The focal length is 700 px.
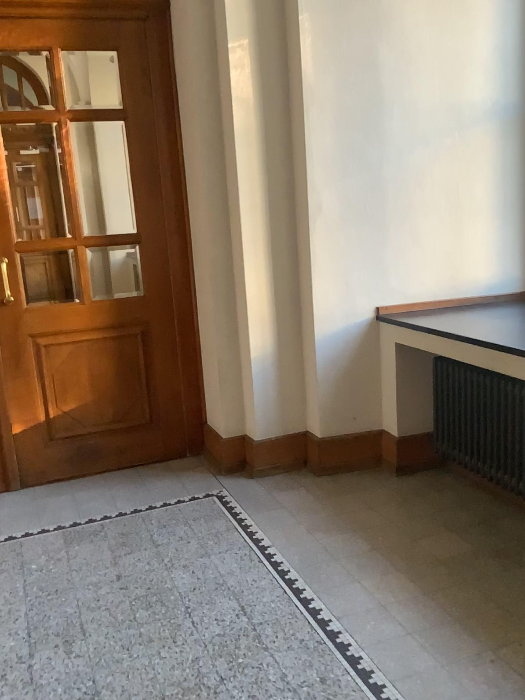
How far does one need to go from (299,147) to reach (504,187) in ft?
3.99

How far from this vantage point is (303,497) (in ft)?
12.4

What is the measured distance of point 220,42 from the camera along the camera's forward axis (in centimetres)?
371

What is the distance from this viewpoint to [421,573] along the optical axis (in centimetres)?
294

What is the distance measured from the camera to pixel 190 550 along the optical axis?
10.7ft

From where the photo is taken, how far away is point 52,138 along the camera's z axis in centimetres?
392

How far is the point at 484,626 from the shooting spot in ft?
8.38

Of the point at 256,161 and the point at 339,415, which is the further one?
the point at 339,415

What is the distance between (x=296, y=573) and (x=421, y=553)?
0.57 meters

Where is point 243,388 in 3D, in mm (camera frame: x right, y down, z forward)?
(-110, 226, 4098)

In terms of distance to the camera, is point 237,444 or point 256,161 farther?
point 237,444

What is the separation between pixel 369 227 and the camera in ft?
12.8

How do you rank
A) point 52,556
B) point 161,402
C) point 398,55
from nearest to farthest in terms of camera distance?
point 52,556 < point 398,55 < point 161,402

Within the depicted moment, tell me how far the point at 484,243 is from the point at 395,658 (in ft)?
8.22

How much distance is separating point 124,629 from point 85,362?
192cm

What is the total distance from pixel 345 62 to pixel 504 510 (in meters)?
2.42

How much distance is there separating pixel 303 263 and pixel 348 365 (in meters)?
0.65

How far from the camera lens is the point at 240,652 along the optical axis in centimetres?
249

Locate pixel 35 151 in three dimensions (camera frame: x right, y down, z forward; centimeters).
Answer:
(-126, -110, 390)

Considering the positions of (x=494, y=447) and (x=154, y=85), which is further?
(x=154, y=85)

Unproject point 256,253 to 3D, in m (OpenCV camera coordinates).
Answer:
(-0.03, -0.54, 3.95)

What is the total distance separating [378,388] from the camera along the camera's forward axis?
161 inches

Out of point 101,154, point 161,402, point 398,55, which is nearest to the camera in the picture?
point 398,55
